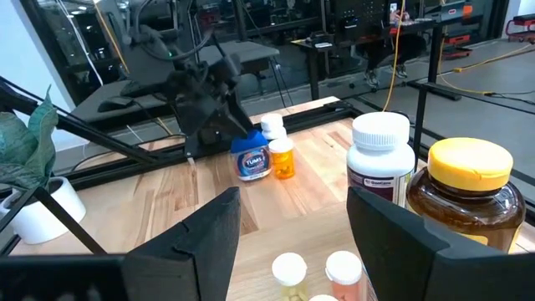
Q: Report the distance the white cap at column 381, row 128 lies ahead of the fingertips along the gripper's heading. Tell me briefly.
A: About 5.4 inches along the axis.
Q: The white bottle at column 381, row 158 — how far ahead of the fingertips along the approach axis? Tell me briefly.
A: Something like 5.1 inches.
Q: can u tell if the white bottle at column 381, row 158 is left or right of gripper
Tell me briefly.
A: Right for the white bottle at column 381, row 158.
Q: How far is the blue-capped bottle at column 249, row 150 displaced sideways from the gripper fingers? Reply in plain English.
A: 2.1 inches left to line up with the blue-capped bottle at column 249, row 150.
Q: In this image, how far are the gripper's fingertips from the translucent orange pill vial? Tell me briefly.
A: It's 14.7 inches.
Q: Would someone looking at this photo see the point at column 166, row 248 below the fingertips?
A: Yes.
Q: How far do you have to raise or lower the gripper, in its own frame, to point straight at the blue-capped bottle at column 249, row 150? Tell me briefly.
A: The gripper should go 4.3 inches down.
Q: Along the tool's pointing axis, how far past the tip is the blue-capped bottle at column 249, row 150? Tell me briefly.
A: 13.9 inches more.
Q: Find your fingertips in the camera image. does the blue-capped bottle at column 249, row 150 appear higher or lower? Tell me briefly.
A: The blue-capped bottle at column 249, row 150 is higher in the camera image.
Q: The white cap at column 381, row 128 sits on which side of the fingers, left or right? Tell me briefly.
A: Confirmed: right.
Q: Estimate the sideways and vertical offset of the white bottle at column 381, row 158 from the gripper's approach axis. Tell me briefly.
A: Move 3.4 inches right and 1.4 inches down.
